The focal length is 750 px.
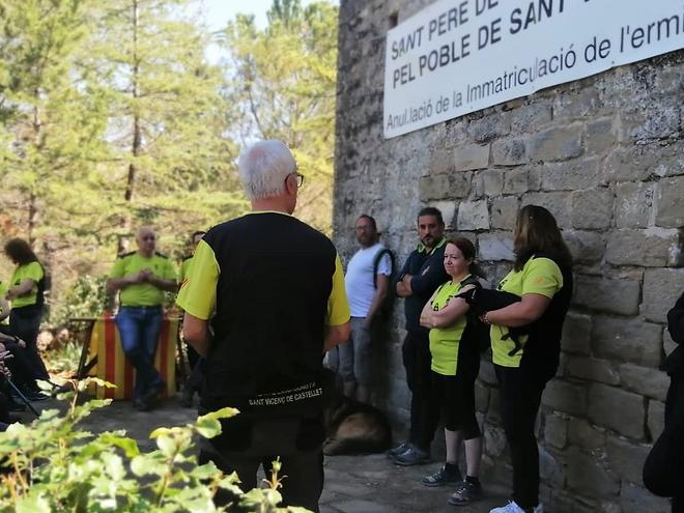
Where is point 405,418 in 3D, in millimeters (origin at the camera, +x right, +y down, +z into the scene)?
(479, 1217, 5641)

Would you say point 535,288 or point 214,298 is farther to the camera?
point 535,288

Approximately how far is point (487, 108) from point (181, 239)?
40.7 feet

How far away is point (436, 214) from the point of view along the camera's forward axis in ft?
16.6

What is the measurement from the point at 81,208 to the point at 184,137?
278 cm

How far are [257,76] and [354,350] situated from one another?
14775 millimetres

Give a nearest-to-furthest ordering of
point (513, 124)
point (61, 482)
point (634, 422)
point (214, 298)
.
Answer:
1. point (61, 482)
2. point (214, 298)
3. point (634, 422)
4. point (513, 124)

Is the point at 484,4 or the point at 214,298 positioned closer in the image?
the point at 214,298

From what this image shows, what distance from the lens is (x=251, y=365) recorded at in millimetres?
2363

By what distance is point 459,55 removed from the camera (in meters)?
5.04

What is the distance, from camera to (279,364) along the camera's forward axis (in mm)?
2378

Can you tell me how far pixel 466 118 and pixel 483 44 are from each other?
49cm

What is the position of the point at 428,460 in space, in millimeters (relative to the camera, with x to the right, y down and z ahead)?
(582, 1373, 5041)

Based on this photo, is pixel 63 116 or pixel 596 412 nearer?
pixel 596 412

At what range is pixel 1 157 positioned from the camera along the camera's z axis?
11.0 m

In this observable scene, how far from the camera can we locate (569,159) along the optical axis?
4.09 metres

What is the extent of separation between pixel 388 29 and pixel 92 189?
10.8m

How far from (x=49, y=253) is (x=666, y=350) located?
14.7m

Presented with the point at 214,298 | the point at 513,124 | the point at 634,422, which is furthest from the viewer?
the point at 513,124

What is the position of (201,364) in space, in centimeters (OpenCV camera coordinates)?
(-50, 38, 263)

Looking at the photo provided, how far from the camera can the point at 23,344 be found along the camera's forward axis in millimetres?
7021

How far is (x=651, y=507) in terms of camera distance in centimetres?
349

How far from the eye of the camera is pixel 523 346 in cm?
376
